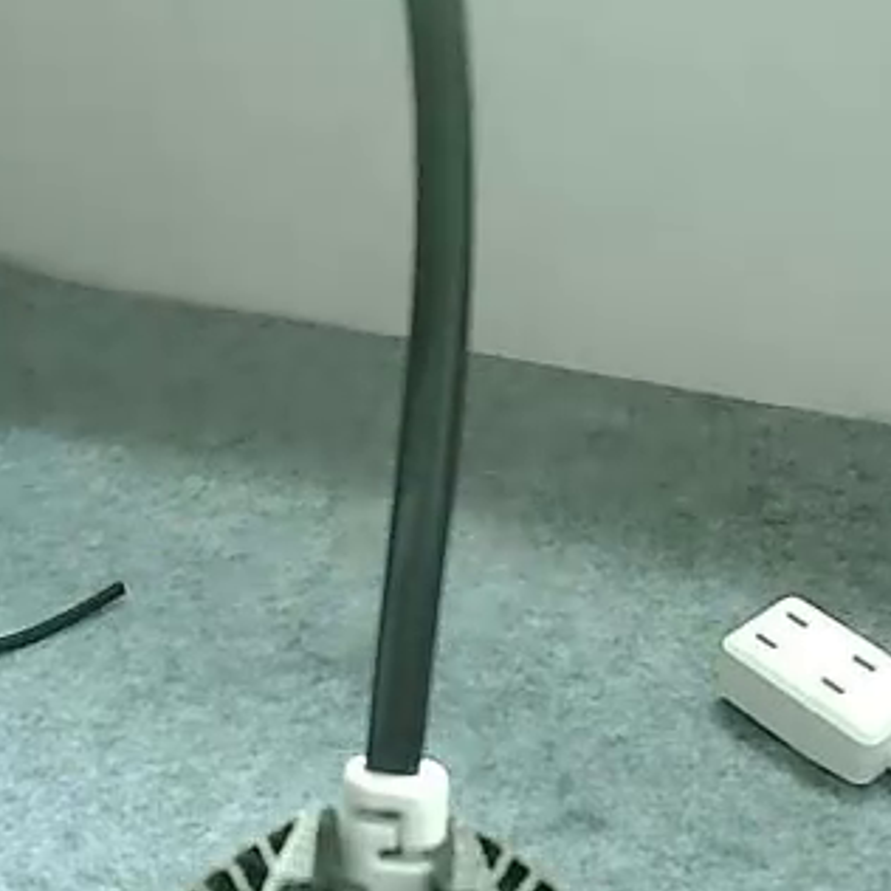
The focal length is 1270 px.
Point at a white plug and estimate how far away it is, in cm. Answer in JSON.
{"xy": [796, 669], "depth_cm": 32.0}
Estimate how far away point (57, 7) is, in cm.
53.4
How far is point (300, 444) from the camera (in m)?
0.483
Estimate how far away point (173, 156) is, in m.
0.548
